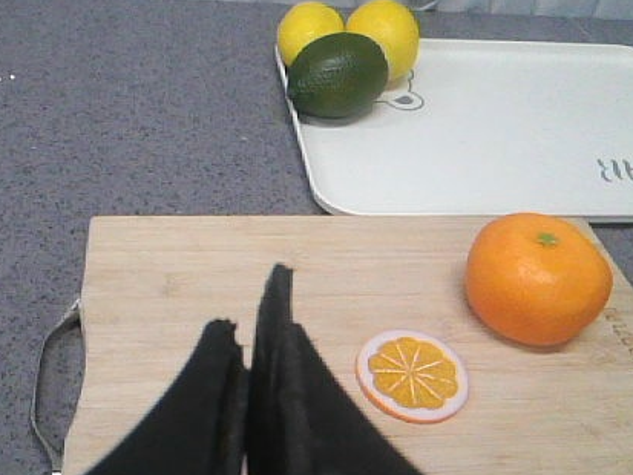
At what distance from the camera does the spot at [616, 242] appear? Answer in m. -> 0.529 metres
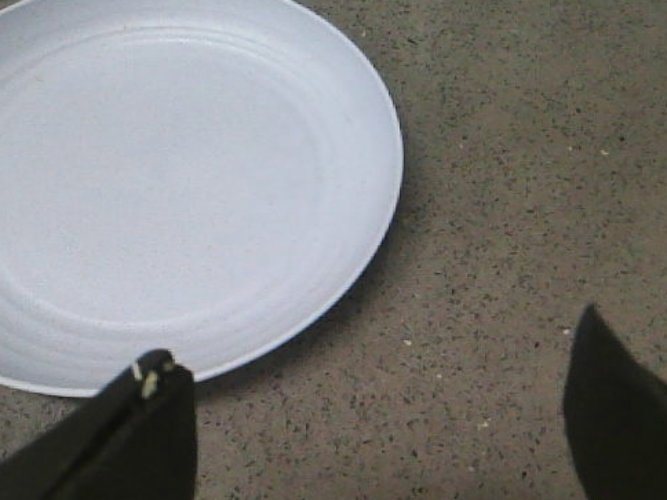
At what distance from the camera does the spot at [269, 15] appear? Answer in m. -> 0.347 metres
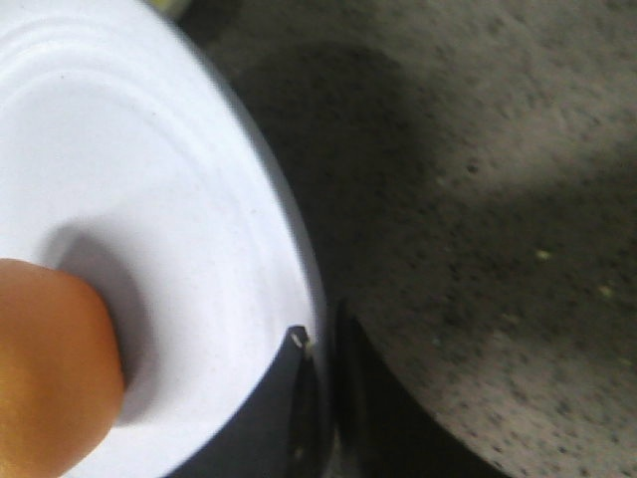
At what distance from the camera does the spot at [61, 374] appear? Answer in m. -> 0.140 metres
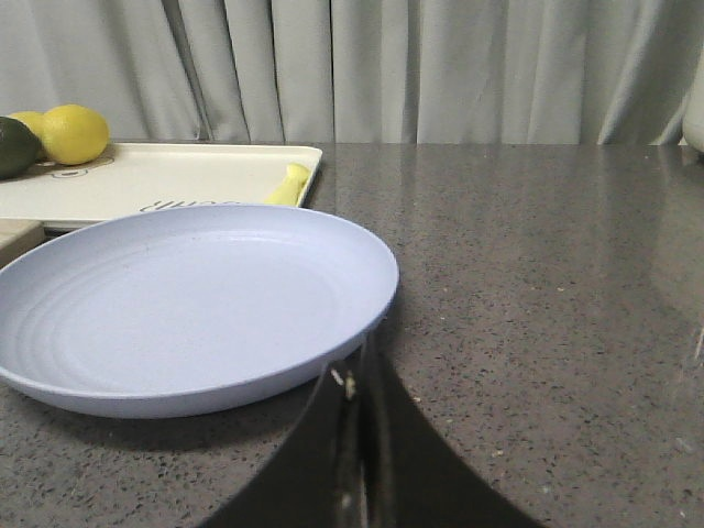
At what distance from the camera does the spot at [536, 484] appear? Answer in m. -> 0.205 metres
